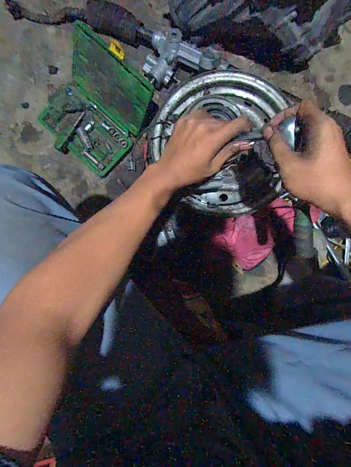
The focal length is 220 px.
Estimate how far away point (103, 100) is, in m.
0.622
